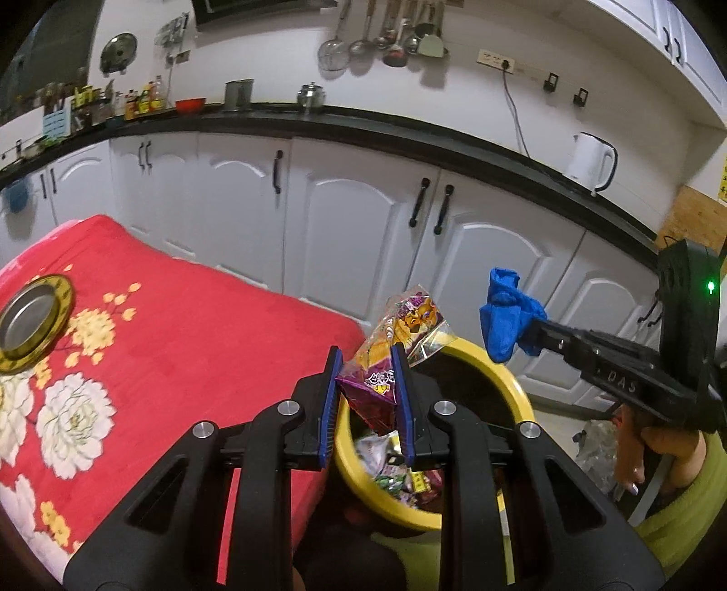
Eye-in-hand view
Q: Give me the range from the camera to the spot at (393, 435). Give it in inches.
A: Roughly 17.2 inches from the viewpoint.
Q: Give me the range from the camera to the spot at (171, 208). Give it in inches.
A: Roughly 37.0 inches from the viewpoint.
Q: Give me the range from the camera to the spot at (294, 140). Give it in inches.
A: Roughly 25.5 inches from the viewpoint.
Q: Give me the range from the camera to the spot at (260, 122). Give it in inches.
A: Roughly 24.9 inches from the viewpoint.
